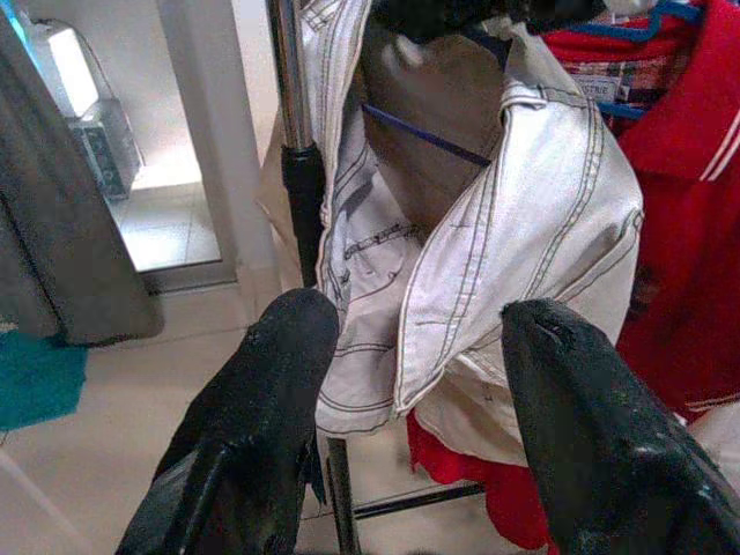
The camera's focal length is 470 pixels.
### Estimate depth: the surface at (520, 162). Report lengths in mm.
Around 228 mm.

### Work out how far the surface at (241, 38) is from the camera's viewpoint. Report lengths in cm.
67.5 cm from the camera.

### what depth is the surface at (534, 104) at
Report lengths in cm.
The surface at (534, 104) sits about 23.1 cm away.

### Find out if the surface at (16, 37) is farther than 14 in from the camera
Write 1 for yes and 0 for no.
1

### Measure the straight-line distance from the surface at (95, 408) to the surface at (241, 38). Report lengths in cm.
83.1 cm or so.

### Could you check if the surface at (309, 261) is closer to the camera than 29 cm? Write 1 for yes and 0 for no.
0

